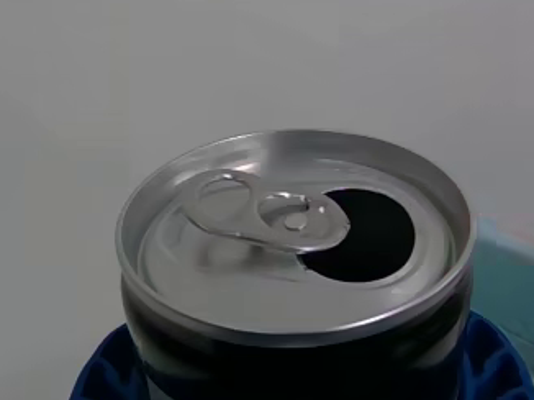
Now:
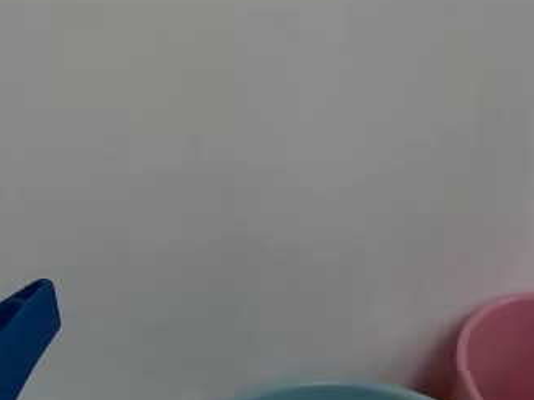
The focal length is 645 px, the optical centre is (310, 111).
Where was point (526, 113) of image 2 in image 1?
out of view
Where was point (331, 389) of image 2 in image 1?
[494, 251]
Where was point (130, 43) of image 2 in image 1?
[452, 0]
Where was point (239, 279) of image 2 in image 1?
[461, 156]
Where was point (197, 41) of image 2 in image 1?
[482, 9]
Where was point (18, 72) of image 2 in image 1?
out of view
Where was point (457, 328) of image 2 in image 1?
out of view
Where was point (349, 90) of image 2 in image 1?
out of view
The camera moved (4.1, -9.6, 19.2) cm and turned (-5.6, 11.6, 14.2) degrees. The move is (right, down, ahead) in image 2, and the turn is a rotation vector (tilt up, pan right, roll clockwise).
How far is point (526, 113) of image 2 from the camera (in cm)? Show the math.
Same point in image 1: out of view, so can't triangulate
Depth ~ 33.5 cm
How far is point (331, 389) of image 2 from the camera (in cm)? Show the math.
Same point in image 1: (494, 251)
Lens distortion: small
With the camera's turn undone = (494, 251) rotated by (5.6, -11.6, -14.2) degrees = (378, 151)
Disparity in y = 151 - 389 = -238 px
Pixels from centre = 151 - 111 = 40 px
Depth = (focal length * move down - pixels from centre * move ahead) / disparity = (645 * (-9.6) - 40 * 19.2) / (-238) = (-6192 - 768) / (-238) = -6960 / (-238) = 29.2 cm
